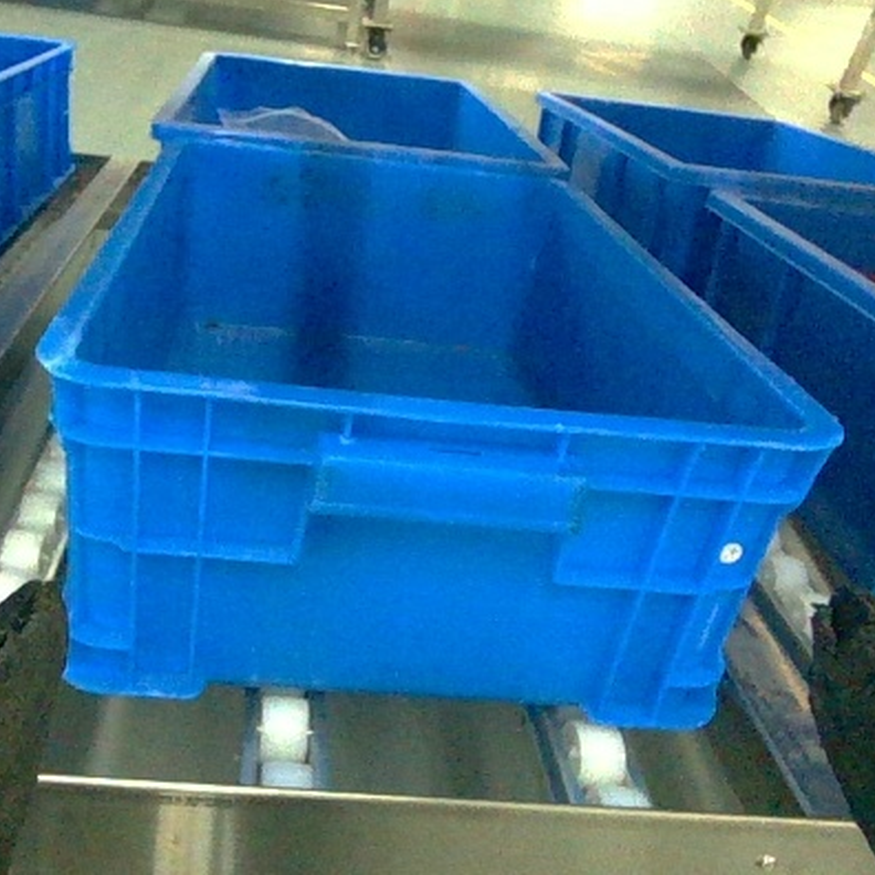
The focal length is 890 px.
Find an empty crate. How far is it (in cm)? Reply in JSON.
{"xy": [414, 431], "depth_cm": 33.3}
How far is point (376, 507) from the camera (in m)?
0.336
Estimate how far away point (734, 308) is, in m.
0.712
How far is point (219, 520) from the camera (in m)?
0.359
